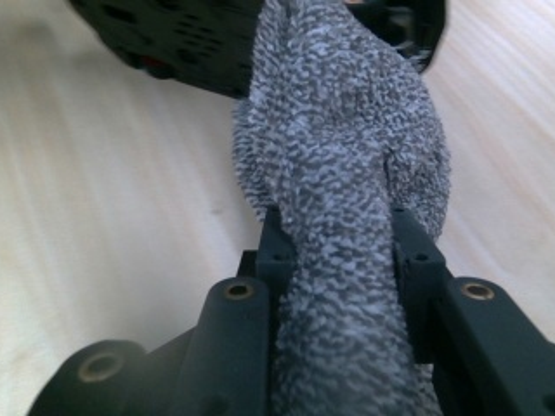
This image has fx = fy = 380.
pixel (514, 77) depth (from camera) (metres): 0.172
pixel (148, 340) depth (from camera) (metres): 0.132
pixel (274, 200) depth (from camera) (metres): 0.095
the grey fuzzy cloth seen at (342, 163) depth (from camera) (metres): 0.086
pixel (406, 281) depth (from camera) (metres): 0.074
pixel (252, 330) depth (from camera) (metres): 0.061
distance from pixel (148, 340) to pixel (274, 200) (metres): 0.074
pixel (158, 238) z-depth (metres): 0.149
